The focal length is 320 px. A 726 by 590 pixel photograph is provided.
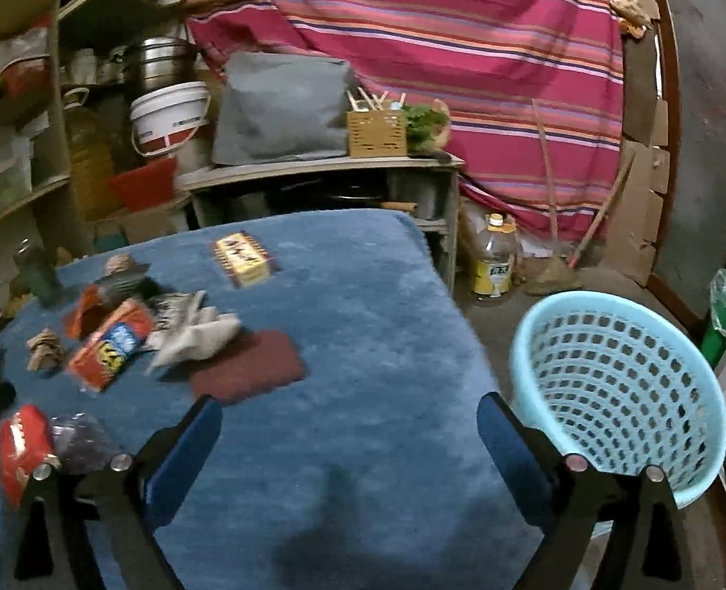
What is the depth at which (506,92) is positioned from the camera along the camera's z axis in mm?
1004

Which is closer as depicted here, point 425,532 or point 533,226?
point 425,532

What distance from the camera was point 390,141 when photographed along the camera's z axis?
78.5 centimetres

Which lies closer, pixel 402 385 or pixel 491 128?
pixel 402 385

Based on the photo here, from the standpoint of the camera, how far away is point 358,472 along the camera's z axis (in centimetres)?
16.2

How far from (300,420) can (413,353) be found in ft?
0.322

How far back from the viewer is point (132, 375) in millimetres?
233

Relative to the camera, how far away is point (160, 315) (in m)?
0.281

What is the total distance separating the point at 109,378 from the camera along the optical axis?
222 mm

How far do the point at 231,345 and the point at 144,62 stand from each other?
43.68 inches

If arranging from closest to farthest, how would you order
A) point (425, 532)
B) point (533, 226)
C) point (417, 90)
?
point (425, 532) → point (417, 90) → point (533, 226)

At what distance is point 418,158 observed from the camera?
2.508 feet

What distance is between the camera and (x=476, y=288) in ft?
3.751

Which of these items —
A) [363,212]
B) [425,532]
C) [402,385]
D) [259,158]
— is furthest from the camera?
[259,158]

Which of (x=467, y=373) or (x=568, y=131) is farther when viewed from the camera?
(x=568, y=131)

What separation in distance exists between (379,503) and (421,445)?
4.3 centimetres

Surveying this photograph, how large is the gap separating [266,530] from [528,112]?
1.464 metres

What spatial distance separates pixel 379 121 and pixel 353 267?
0.581 metres

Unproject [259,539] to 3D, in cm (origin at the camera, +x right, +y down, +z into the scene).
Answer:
(-5.2, 12.7, 12.6)

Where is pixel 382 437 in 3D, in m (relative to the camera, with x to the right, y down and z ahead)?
(0.012, 0.085, 0.181)

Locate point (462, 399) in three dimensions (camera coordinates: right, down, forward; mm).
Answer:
(66, 68, 198)

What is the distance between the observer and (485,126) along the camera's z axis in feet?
3.561

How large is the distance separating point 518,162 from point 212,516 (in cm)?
141.5
